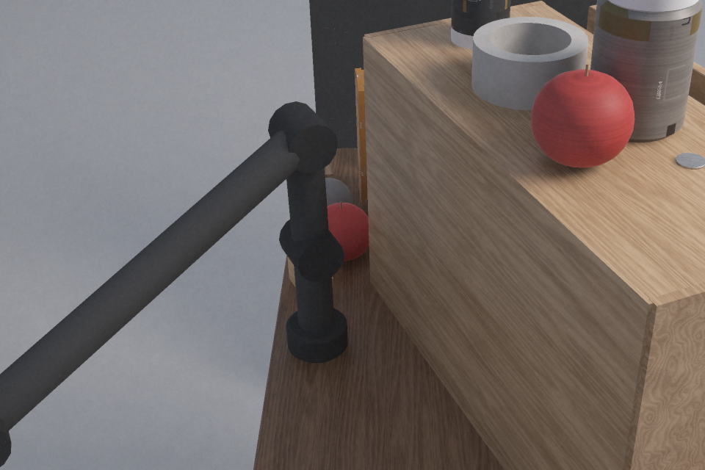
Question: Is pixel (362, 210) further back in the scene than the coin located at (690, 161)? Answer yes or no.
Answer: Yes

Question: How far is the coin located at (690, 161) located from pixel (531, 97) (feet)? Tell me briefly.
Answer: Approximately 0.5 feet.

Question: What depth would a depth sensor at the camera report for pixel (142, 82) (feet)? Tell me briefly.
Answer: Roughly 13.0 feet.

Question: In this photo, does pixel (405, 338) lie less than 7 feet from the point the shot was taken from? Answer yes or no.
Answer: Yes

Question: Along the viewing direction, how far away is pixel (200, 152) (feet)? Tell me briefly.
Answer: Looks like 11.4 feet.

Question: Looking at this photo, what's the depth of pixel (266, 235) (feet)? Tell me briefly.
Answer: Maybe 10.0 feet.

